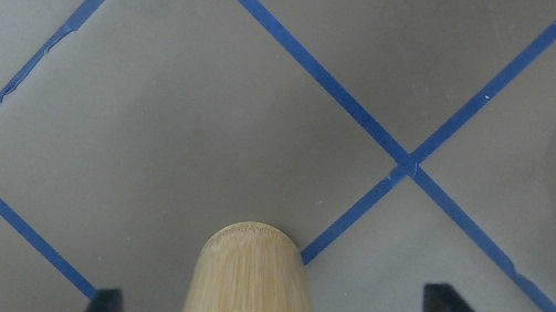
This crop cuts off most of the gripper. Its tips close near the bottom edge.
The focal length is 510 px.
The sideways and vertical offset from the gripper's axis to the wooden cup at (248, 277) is 0.1 inches left and 1.8 inches down.
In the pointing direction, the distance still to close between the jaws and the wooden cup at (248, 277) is 5.0 inches.
